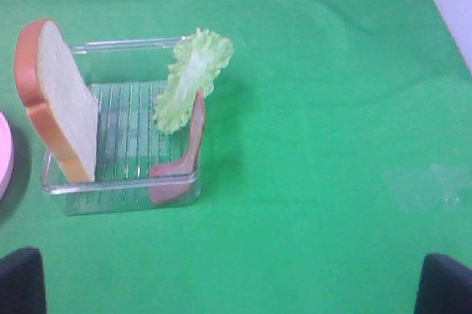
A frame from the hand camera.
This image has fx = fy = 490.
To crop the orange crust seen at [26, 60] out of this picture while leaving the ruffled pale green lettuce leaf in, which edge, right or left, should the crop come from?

Left

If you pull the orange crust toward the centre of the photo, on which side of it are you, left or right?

Right

